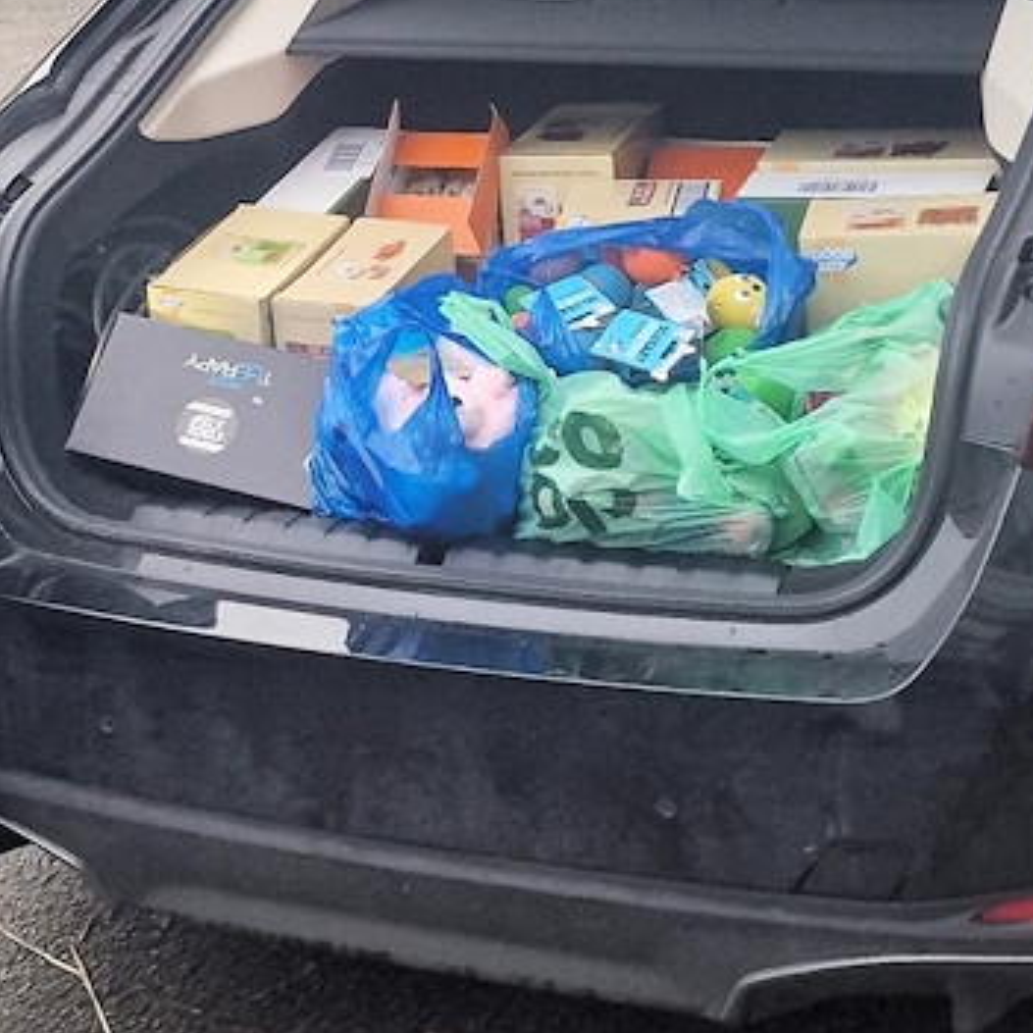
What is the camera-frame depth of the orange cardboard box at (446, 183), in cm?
338.7
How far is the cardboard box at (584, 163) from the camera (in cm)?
336.9
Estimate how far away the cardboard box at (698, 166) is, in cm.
347.7
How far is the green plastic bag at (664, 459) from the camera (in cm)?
254.3
